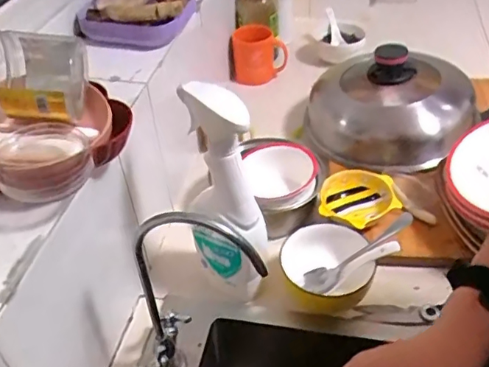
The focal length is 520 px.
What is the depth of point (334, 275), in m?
0.64
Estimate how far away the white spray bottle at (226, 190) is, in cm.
58.8
